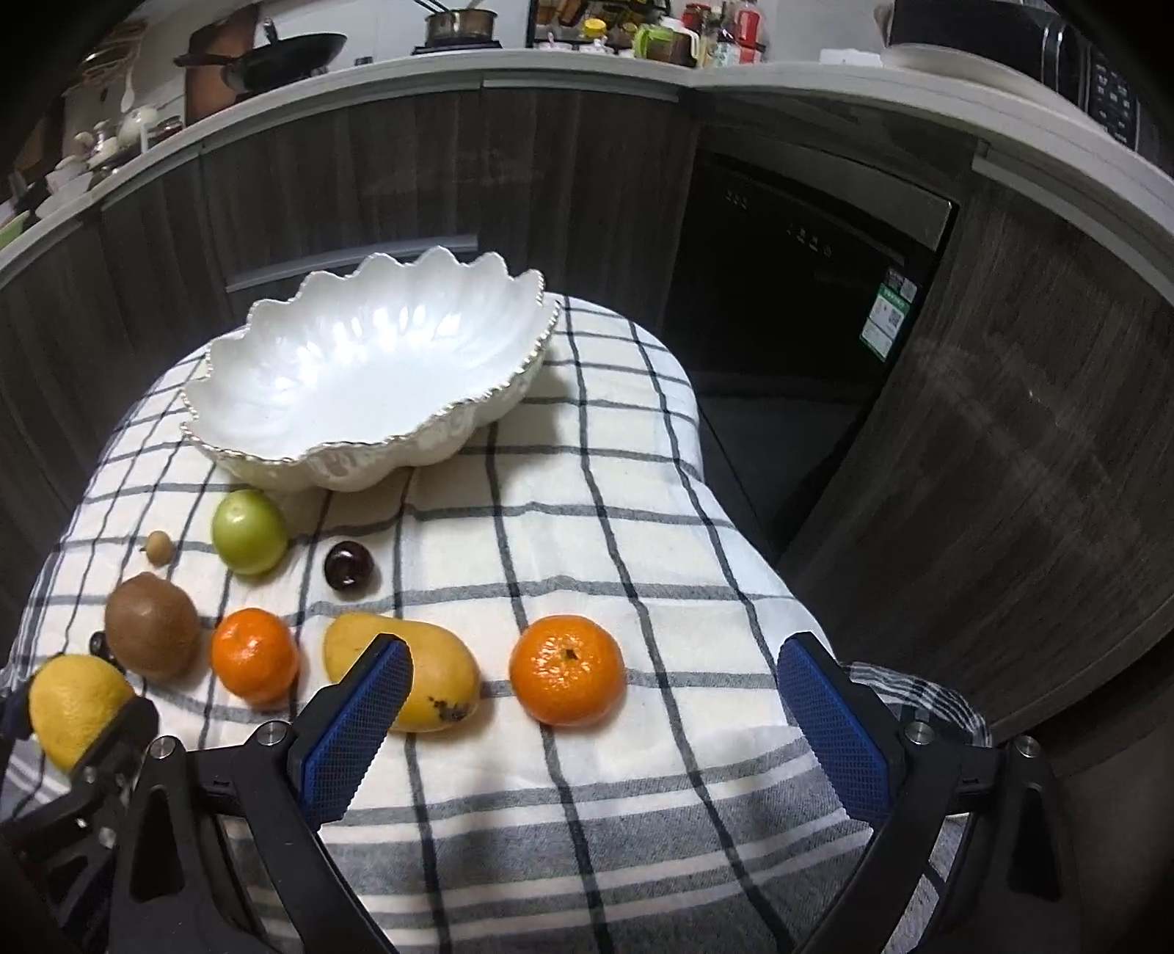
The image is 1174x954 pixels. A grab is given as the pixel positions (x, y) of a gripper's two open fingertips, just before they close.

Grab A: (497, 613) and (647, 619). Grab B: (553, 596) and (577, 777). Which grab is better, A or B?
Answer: B

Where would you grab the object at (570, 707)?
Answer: [[486, 671], [646, 688]]

